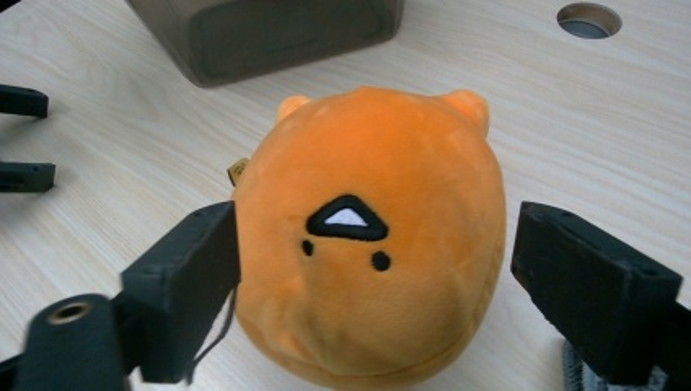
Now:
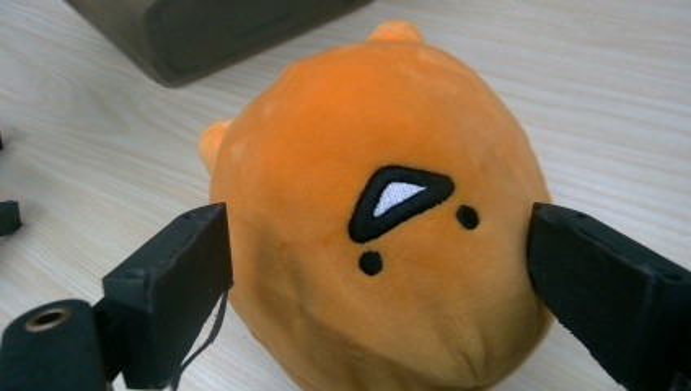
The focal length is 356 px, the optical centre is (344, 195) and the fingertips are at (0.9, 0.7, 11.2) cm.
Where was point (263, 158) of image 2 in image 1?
[270, 159]
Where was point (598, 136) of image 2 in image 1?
[559, 185]
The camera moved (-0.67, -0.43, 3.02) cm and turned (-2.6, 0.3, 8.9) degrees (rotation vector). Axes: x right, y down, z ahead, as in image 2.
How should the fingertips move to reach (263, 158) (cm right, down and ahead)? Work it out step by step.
In image 1: (270, 159)
Lens distortion: small
Corrected for the turn = (270, 159) rotated by (2.6, -0.3, -8.9) degrees = (262, 155)
Disparity in y = 155 - 158 = -3 px, too small to triangulate
Depth by eye ≈ 9.8 cm
Right of the camera = (x - centre x) · depth / focal length = (263 - 344) · 9.8 / 356 = -2.2 cm
Down from the camera = (y - centre y) · depth / focal length = (158 - 195) · 9.8 / 356 = -1.0 cm
Offset = (right, down, depth) - fingertips = (-2.2, -1.0, 9.8) - (0.9, 0.7, 11.2) = (-3.1, -1.7, -1.4) cm
Between the fingers? no
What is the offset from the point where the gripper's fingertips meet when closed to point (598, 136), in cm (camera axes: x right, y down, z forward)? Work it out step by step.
In image 1: (559, 185)
Lens distortion: small
Corrected for the turn = (559, 185) rotated by (2.6, -0.3, -8.9) degrees = (552, 136)
Disparity in x = 552 - 598 = -46 px
Pixels from centre = 552 - 344 = 208 px
Depth = (focal length · move right - pixels from centre · move ahead) / disparity = (356 · (-0.67) - 208 · 3.02) / (-46) = (-238.52 - 628.16) / (-46) = -866.68 / (-46) = 18.8 cm
Right of the camera ≈ 13.6 cm
Down from the camera ≈ -3.2 cm
Offset = (right, down, depth) - fingertips = (13.6, -3.2, 18.8) - (0.9, 0.7, 11.2) = (12.7, -3.9, 7.6) cm
Between the fingers? no
